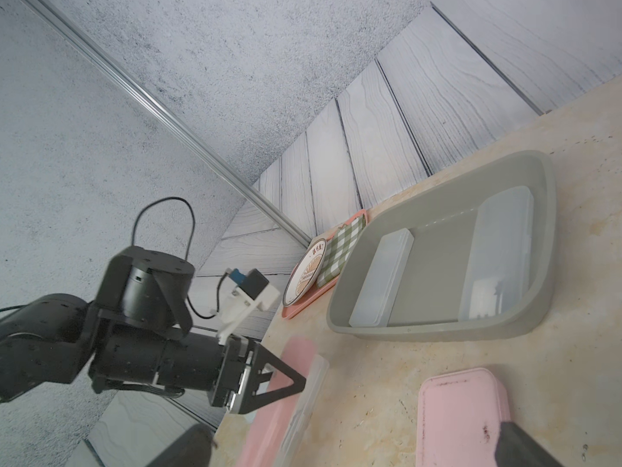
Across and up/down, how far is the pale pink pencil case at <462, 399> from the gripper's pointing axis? 4.1 inches right, then 6.0 inches down
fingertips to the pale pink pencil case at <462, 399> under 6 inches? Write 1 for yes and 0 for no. 0
